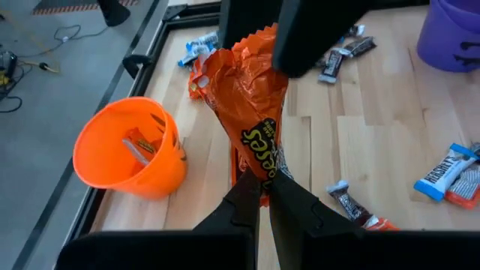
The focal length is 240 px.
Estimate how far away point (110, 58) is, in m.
2.11
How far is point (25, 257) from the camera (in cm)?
135.0
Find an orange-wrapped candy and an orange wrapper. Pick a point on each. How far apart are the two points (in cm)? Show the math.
Orange-wrapped candy: pixel (251, 97), depth ≈ 8.7 cm
Orange wrapper: pixel (260, 171), depth ≈ 9.3 cm
Gap across the image ≈ 2.7 cm
Depth gap = 9.3 - 8.7 = 0.6 cm
Straight-line distance = √(gap across the image² + depth gap²) = √(2.7² + 0.6²) = 2.8 cm
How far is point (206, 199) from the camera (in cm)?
39.2
